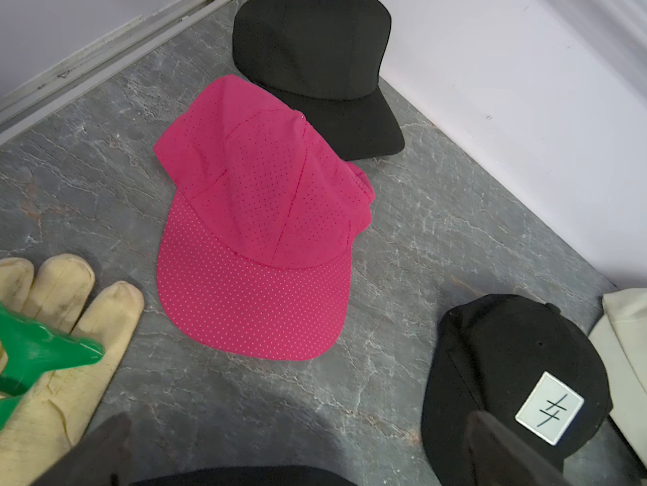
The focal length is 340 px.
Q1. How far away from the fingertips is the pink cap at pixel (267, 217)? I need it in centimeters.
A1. 20.5 centimetres

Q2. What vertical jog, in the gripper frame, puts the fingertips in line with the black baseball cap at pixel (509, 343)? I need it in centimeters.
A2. down 13.1 centimetres

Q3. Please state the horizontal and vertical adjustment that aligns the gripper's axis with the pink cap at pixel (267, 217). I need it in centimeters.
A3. left 1.9 centimetres, then down 2.5 centimetres

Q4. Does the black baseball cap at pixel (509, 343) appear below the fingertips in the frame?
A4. no

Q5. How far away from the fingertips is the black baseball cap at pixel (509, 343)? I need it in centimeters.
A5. 29.8 centimetres

